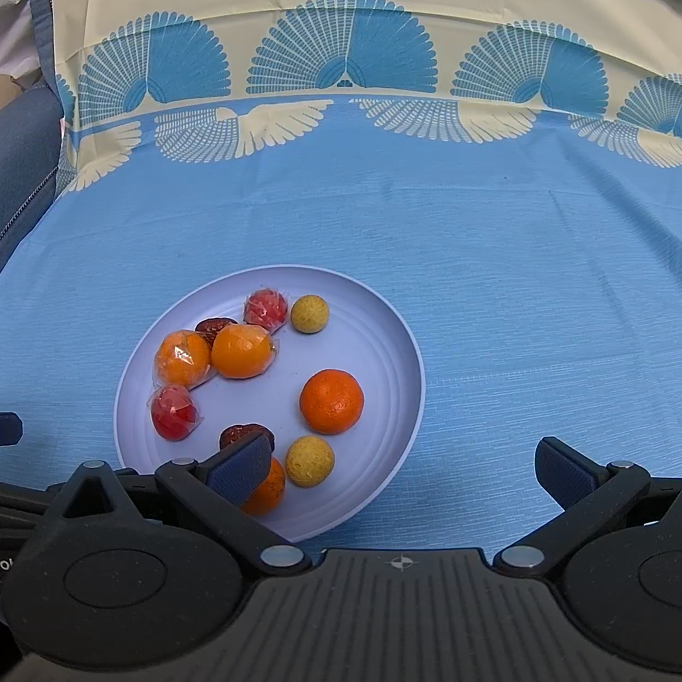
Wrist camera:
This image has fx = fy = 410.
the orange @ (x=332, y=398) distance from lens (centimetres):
22.4
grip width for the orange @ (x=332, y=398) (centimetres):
3.7
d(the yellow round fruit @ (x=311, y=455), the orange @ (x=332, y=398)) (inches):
1.3
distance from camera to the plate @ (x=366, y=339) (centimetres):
27.8
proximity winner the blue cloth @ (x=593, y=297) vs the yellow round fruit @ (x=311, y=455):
yellow round fruit
